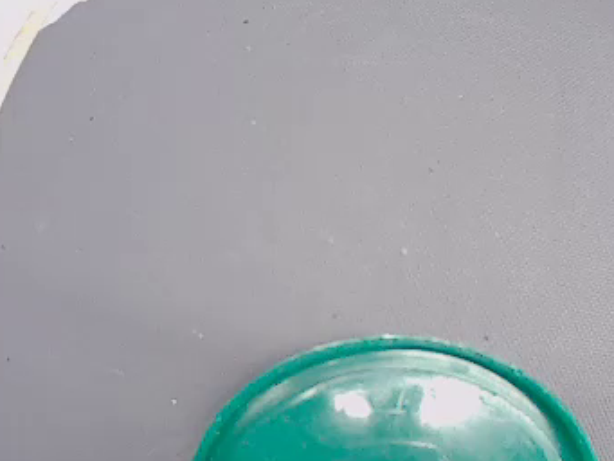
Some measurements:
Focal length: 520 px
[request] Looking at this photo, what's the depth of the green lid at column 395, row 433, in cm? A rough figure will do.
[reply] That's 9 centimeters.
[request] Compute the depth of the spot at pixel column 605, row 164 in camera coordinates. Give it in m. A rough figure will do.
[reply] Approximately 0.09 meters.
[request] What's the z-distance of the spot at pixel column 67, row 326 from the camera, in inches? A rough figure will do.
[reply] 4 inches or so.
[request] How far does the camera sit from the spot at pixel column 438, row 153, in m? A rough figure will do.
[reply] It's 0.10 meters away.
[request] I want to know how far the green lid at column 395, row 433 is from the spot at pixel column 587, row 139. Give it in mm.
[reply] Roughly 72 millimeters in a straight line.
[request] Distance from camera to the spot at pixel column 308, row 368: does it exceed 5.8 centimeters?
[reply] Yep
